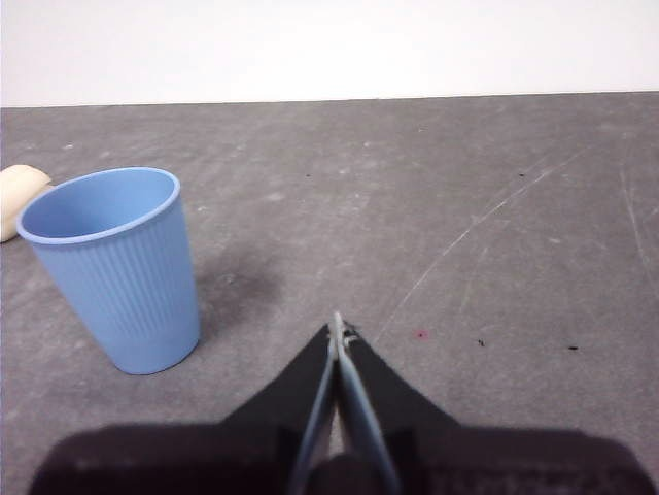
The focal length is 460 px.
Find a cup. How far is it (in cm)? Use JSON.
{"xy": [113, 262], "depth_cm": 23.4}
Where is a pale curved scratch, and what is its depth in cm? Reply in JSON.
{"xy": [573, 157], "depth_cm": 49.5}
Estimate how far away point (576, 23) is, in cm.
62.4
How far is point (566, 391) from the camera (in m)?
0.25
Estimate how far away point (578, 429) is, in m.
0.23
